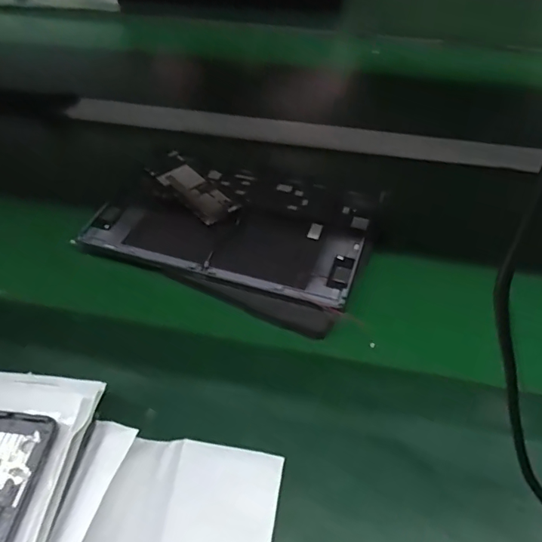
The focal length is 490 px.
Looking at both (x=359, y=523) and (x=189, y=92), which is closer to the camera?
(x=359, y=523)

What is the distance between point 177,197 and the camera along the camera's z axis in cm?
49.8

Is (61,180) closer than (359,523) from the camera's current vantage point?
No

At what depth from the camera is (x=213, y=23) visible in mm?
1086

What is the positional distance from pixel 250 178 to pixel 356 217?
13.2 cm

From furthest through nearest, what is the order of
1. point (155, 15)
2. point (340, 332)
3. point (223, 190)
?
point (155, 15)
point (223, 190)
point (340, 332)

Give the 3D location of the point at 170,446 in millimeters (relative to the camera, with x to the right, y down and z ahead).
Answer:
(-66, 116, 324)

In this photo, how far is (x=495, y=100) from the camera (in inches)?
37.59

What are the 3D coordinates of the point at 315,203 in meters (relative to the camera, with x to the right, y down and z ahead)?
(0.045, -0.069, 0.502)

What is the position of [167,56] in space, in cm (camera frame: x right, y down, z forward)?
(-23.1, -48.0, 110.1)

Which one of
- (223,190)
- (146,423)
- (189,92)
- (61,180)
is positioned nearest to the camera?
(146,423)

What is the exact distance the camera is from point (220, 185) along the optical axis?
1.686 feet

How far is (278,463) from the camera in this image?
313mm

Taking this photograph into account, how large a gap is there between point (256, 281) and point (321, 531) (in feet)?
0.659

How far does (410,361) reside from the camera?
392 mm

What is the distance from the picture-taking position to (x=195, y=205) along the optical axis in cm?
48.6

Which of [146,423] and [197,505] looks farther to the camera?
[146,423]

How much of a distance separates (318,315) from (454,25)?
3.025 feet

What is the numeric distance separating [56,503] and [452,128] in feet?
3.241

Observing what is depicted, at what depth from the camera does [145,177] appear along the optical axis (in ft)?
1.703

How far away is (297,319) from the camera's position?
1.352ft

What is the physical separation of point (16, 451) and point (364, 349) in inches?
9.89

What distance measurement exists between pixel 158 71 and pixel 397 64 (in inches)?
20.32
